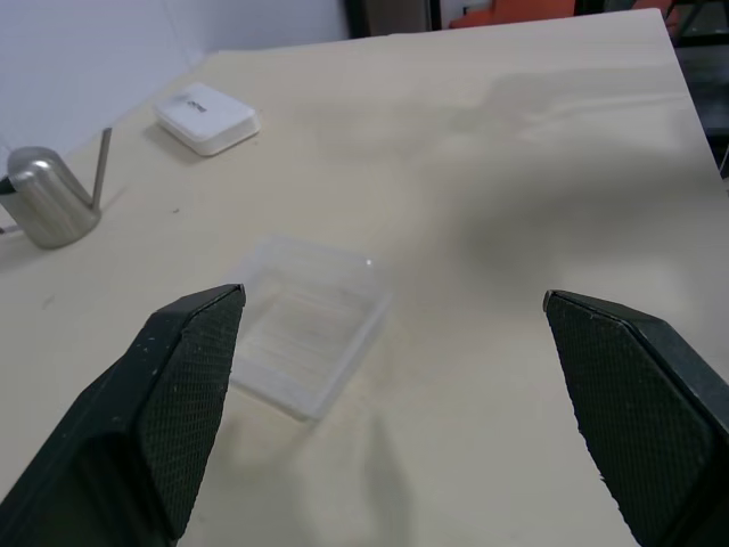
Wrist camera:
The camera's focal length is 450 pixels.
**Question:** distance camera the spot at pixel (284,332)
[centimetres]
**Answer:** 32.3 cm

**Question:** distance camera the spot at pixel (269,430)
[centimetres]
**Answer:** 27.2 cm

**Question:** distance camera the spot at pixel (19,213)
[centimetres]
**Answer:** 43.0 cm

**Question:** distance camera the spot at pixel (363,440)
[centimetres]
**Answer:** 25.9 cm

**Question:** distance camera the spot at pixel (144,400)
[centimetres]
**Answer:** 6.0 cm

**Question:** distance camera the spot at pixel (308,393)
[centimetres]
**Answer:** 28.3 cm

